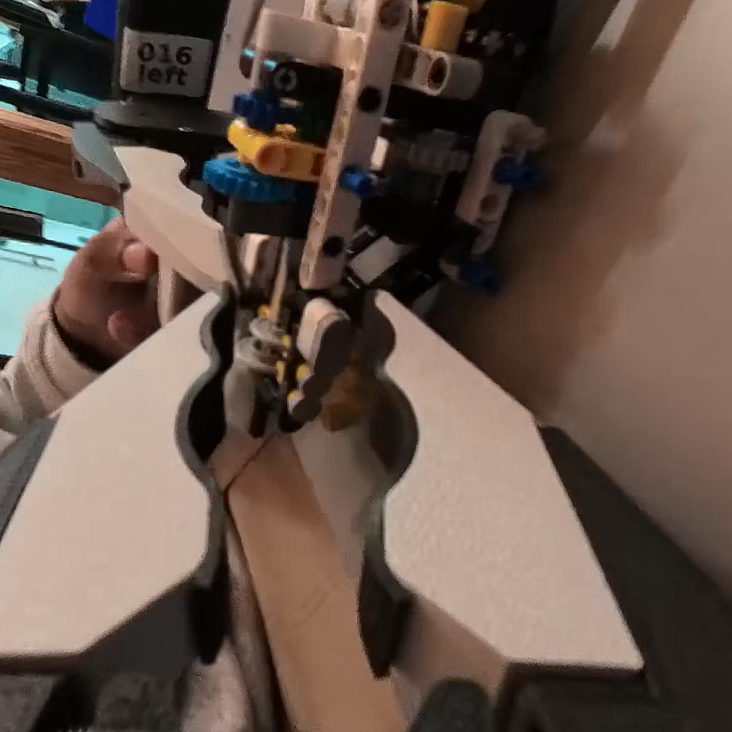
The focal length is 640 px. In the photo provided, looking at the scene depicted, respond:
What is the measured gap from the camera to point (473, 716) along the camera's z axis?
2.38 inches

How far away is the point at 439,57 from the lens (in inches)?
4.78

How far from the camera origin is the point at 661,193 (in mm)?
117

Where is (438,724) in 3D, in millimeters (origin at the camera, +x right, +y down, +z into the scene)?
(6, 32, 60)

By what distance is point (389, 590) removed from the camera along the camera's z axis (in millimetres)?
73

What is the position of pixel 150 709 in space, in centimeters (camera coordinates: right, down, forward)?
(-2.0, 3.1, 5.8)

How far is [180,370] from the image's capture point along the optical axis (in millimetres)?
101

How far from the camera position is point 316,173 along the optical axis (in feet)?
0.46

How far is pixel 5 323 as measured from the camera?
4.26 m

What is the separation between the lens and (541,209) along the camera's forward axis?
0.14 meters

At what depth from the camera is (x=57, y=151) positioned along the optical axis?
181.8 centimetres
